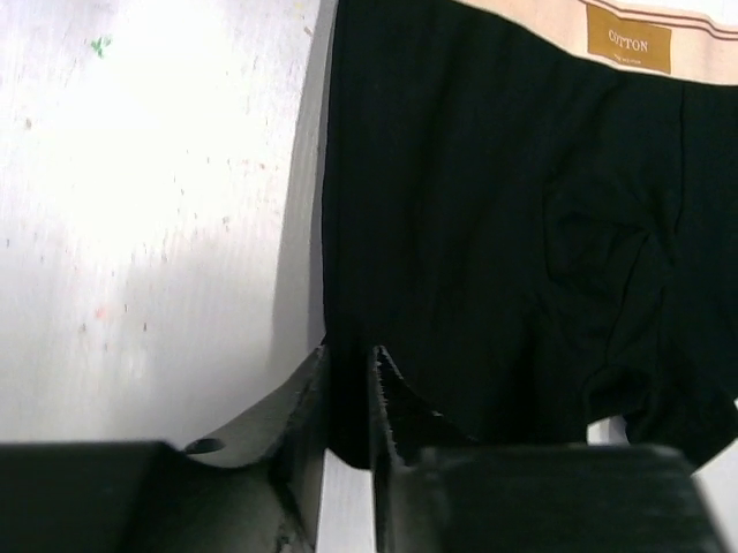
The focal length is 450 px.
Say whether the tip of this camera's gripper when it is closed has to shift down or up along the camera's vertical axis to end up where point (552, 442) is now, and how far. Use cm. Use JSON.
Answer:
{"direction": "down", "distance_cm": 4.2}

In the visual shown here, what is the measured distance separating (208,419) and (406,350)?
76mm

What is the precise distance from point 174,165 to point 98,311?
5.3 centimetres

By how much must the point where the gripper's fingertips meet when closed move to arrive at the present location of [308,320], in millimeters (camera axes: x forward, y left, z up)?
(19, 17, 9)

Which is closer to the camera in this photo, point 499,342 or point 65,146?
point 65,146

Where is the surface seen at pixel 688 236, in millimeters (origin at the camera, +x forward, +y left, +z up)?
(233, -164, 23)

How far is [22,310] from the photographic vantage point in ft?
0.441

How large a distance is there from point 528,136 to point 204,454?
18.6 centimetres

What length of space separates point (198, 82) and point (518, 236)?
5.46 inches

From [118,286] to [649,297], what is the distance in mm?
230

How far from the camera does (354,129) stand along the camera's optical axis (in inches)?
6.75

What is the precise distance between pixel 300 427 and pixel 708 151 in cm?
26.7

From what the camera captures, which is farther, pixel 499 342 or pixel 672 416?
pixel 672 416

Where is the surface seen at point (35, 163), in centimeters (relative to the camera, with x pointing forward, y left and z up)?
(13.5, 10.4, 3.6)

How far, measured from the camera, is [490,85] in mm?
193

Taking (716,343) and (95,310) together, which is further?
(716,343)

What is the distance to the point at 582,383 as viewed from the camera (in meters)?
0.201

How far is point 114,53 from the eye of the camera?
14.2 centimetres

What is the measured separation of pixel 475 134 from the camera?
19.1 centimetres

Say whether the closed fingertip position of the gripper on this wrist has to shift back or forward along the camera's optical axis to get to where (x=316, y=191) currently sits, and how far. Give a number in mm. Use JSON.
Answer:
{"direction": "forward", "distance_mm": 19}

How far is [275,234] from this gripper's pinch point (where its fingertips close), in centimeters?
5.2

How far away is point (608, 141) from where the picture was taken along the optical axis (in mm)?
214

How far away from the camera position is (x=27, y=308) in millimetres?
135

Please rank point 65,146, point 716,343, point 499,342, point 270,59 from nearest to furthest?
point 65,146, point 270,59, point 499,342, point 716,343

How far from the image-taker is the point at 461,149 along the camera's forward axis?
187 mm

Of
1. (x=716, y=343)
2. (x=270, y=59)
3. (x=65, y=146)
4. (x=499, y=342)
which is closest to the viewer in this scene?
(x=65, y=146)

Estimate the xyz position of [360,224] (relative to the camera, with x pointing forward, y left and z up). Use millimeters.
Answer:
(172, 6, 21)
